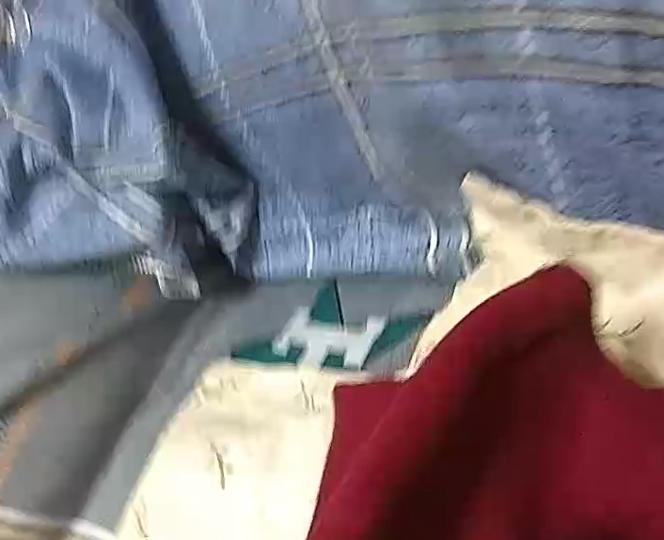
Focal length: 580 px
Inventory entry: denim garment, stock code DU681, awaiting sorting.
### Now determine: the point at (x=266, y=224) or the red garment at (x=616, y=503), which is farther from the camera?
The point at (x=266, y=224).

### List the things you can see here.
Blue denim, dark red fabric, cream patterned fabric, grey surface with an emblem

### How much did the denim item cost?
I can't tell its price from the photo.

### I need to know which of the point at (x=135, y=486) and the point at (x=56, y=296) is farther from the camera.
The point at (x=56, y=296).

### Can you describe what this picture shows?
A slightly blurry close-up shows blue denim, dark red fabric and cream patterned fabric lying together, with a grey surface bearing a green and white H-like emblem between them.

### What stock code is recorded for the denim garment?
DU681

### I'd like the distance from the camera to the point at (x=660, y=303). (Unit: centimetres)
Around 15.9 centimetres.

